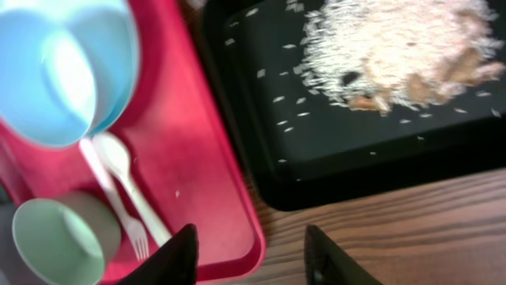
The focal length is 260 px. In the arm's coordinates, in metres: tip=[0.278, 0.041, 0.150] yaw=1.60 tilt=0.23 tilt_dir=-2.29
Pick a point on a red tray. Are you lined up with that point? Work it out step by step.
Red tray: pixel (169, 129)
Where the gripper would land: (279, 134)
Gap right in the picture: about -0.113 m
Gap up in the picture: about 0.000 m
Picture right, in the arm's axes = (cos(yaw), sin(yaw)) = (cos(1.60), sin(1.60)) = (-0.029, 1.000)
Picture up, in the arm's axes = (-sin(yaw), cos(yaw)) = (-1.000, -0.029)
Move = gap right * picture right + gap up * picture up = -0.113 * (-0.029, 1.000) + 0.000 * (-1.000, -0.029) = (0.003, -0.113) m
New position = tip + move = (0.278, 0.041) + (0.003, -0.113) = (0.281, -0.072) m
Length of the move = sqrt(0.003^2 + (-0.113)^2) = 0.113 m
Lined up (within 0.02 m)? 0.113 >= 0.02, so no
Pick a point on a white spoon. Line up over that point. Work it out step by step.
White spoon: pixel (113, 153)
Where the gripper would land: (279, 134)
Gap right in the picture: about -0.178 m
Gap up in the picture: about -0.027 m
Picture right, in the arm's axes = (cos(yaw), sin(yaw)) = (cos(1.60), sin(1.60)) = (-0.029, 1.000)
Picture up, in the arm's axes = (-sin(yaw), cos(yaw)) = (-1.000, -0.029)
Move = gap right * picture right + gap up * picture up = -0.178 * (-0.029, 1.000) + (-0.027) * (-1.000, -0.029) = (0.032, -0.177) m
New position = tip + move = (0.278, 0.041) + (0.032, -0.177) = (0.310, -0.136) m
Length of the move = sqrt(0.032^2 + (-0.177)^2) = 0.180 m
Lined up already (within 0.02 m)? 0.180 >= 0.02, so no
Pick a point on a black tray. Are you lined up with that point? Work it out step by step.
Black tray: pixel (425, 150)
Where the gripper would land: (279, 134)
Gap right in the picture: about 0.129 m
Gap up in the picture: about -0.008 m
Picture right, in the arm's axes = (cos(yaw), sin(yaw)) = (cos(1.60), sin(1.60)) = (-0.029, 1.000)
Picture up, in the arm's axes = (-sin(yaw), cos(yaw)) = (-1.000, -0.029)
Move = gap right * picture right + gap up * picture up = 0.129 * (-0.029, 1.000) + (-0.008) * (-1.000, -0.029) = (0.004, 0.129) m
New position = tip + move = (0.278, 0.041) + (0.004, 0.129) = (0.282, 0.170) m
Length of the move = sqrt(0.004^2 + 0.129^2) = 0.129 m
Lined up (within 0.02 m)? 0.129 >= 0.02, so no
